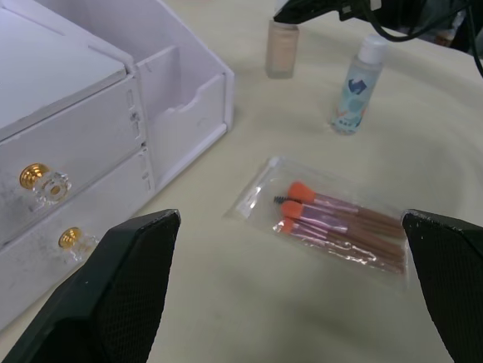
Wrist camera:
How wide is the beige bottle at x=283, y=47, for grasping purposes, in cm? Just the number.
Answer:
3.8
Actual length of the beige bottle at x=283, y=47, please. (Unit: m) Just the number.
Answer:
0.070
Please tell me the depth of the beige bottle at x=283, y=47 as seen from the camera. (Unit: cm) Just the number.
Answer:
40.2
